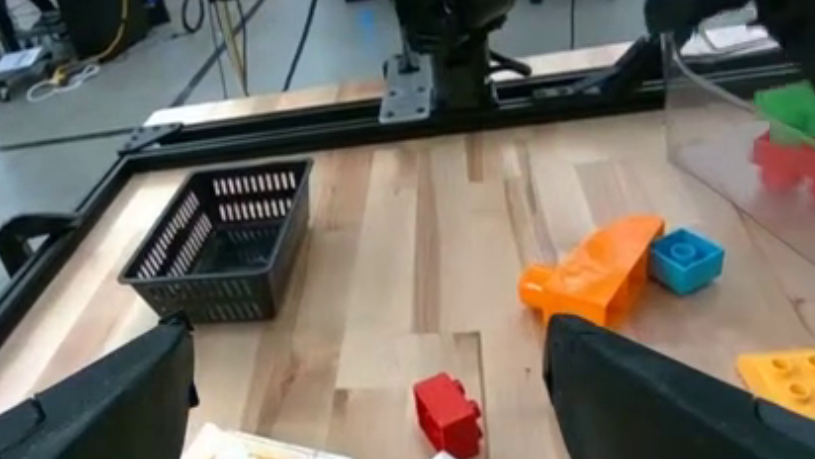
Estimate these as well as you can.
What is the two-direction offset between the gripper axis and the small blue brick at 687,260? 8.3 inches right, then 3.6 inches down.
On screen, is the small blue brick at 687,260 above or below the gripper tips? Above.
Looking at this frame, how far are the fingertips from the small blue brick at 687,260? Roughly 13.5 inches.
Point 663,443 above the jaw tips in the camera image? No.
